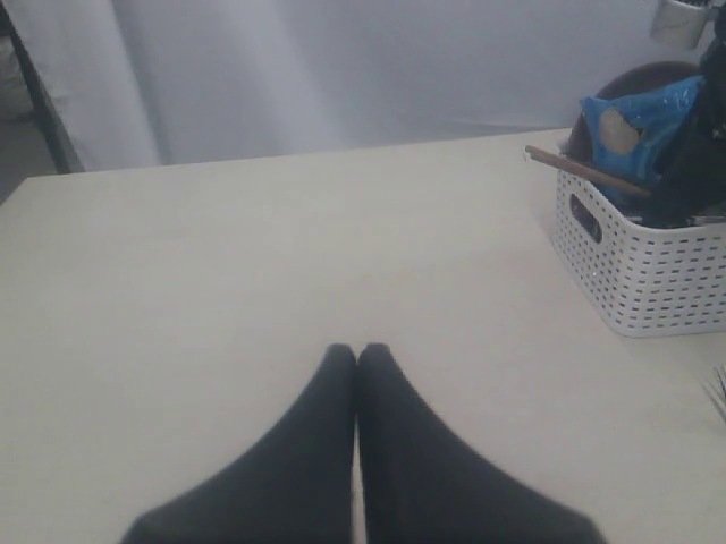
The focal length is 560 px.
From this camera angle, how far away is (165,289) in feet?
1.60

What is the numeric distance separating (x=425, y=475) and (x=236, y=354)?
0.37 meters

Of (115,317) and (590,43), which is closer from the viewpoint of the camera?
(115,317)

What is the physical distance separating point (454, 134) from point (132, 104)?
0.45 metres

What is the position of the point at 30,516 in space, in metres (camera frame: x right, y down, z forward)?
(-0.186, 0.152, 0.316)

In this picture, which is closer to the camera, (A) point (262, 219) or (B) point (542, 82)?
(A) point (262, 219)

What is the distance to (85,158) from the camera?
2.540ft

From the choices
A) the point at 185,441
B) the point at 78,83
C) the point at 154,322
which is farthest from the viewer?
the point at 78,83

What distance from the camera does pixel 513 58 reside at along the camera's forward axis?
30.61 inches

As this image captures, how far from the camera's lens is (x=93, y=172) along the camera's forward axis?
2.325 feet

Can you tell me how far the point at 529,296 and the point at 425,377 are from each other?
0.12 meters

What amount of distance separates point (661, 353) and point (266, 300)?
0.30 m

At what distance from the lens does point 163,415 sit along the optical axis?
37.2 cm

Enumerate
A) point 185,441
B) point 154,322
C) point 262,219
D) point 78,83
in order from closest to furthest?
1. point 185,441
2. point 154,322
3. point 262,219
4. point 78,83

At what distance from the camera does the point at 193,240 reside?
55.2 centimetres

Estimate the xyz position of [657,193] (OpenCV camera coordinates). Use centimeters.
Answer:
(18.7, -3.4, 35.5)

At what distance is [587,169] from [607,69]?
1.607 feet

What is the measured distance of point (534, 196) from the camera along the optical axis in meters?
0.58

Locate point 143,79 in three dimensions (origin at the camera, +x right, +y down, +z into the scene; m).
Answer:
(-0.278, -0.214, 0.721)

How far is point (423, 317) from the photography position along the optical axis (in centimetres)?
43.2

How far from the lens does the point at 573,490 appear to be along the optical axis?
306 millimetres

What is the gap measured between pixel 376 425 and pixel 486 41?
76.5cm

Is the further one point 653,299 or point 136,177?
point 136,177
